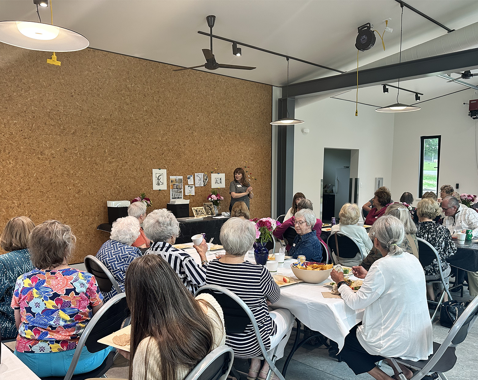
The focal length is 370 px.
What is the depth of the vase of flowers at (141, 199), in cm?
584.8
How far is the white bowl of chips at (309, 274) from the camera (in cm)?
259.4
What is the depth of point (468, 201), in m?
5.46
